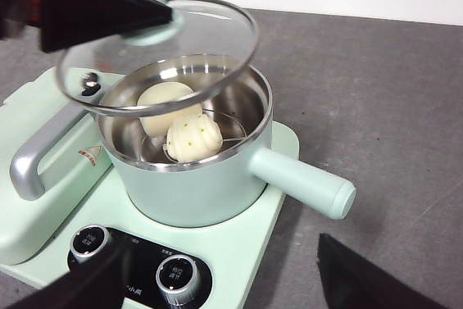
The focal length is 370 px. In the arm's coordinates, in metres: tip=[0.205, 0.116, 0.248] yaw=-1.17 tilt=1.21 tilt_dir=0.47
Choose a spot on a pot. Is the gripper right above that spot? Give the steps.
Pot: pixel (201, 185)
Where the gripper would land: below the picture
Error right in the picture ≈ -0.037 m
Error up in the picture ≈ 0.136 m
Picture right, in the arm's axes = (cos(yaw), sin(yaw)) = (cos(-1.17), sin(-1.17)) = (0.390, -0.921)
Picture up, in the arm's axes = (-sin(yaw), cos(yaw)) = (0.921, 0.390)
Move = error right * picture right + error up * picture up = -0.037 * (0.390, -0.921) + 0.136 * (0.921, 0.390) = (0.111, 0.087) m
Goal = tip + move = (0.205, 0.116) + (0.111, 0.087) = (0.316, 0.203) m
Distance to move = sqrt(0.111^2 + 0.087^2) = 0.141 m
Lined up (within 0.02 m)? 0.141 >= 0.02, so no
